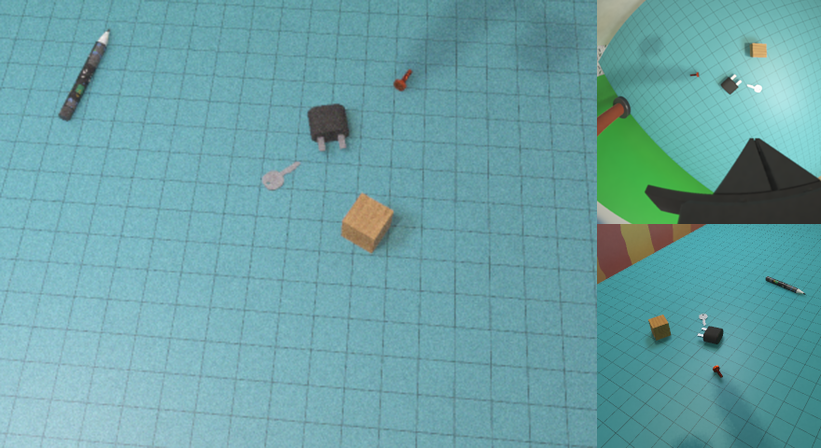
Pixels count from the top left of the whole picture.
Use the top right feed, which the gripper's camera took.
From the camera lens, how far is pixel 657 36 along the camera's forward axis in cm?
31.4

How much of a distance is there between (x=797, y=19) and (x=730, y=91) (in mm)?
319

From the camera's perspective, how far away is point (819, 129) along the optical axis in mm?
384

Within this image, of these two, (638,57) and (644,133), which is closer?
(638,57)

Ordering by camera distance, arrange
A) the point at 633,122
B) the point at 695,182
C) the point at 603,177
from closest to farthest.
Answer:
the point at 603,177, the point at 633,122, the point at 695,182

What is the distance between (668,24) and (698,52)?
0.13m

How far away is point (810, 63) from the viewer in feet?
0.95

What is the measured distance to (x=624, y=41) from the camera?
12.71 inches

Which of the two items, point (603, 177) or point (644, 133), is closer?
point (603, 177)

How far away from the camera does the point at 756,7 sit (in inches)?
9.84

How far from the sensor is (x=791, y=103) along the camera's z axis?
35.8 cm

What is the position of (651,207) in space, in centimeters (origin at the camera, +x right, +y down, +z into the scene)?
(-26.1, 39.9, 39.4)

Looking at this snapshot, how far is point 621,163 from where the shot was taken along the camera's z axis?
1.344 ft

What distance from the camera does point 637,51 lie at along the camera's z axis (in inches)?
13.28

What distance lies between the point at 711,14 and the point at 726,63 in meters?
0.15

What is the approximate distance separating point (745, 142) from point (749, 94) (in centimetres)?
18.1

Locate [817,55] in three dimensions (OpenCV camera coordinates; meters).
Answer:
(0.347, -0.192, 0.273)
